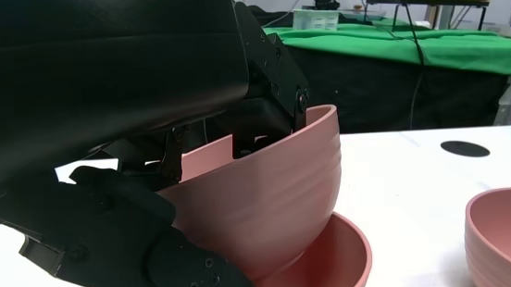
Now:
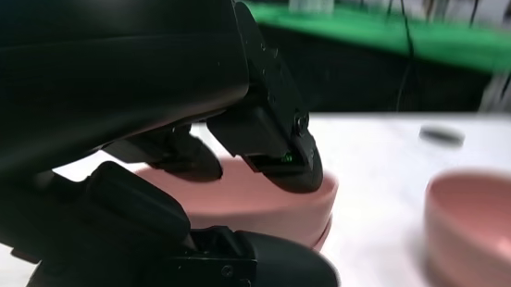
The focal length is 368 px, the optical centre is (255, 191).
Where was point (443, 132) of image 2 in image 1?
[466, 141]
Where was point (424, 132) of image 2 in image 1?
[446, 143]
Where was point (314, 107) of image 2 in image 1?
hidden
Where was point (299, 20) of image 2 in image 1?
[304, 37]
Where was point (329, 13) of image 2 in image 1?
[334, 28]
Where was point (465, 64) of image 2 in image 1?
[478, 70]
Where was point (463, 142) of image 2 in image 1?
[488, 151]
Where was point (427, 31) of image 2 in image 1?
[435, 40]
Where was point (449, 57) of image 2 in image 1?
[461, 64]
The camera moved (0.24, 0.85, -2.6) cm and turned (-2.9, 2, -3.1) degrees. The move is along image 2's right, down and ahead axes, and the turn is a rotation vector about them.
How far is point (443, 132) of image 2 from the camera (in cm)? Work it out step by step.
Match in image 1: (466, 141)
Lens distortion: small
Without the rotation = (466, 141) rotated by (2.9, -2, 3.1) degrees = (454, 134)
Disparity in x = 454 - 443 = 11 px
Pixels from centre = 454 - 255 = 199 px
Depth = (focal length * move right - pixels from centre * move ahead) / disparity = (368 * 0.24 - 199 * (-2.6)) / 11 = (88.32 - (-517.4)) / 11 = 605.72 / 11 = 55.1 cm
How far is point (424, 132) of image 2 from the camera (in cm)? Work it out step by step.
Match in image 1: (446, 143)
Lens distortion: small
Without the rotation = (446, 143) rotated by (2.9, -2, 3.1) degrees = (434, 135)
Disparity in x = 434 - 424 = 10 px
Pixels from centre = 434 - 255 = 179 px
Depth = (focal length * move right - pixels from centre * move ahead) / disparity = (368 * 0.24 - 179 * (-2.6)) / 10 = (88.32 - (-465.4)) / 10 = 553.72 / 10 = 55.4 cm
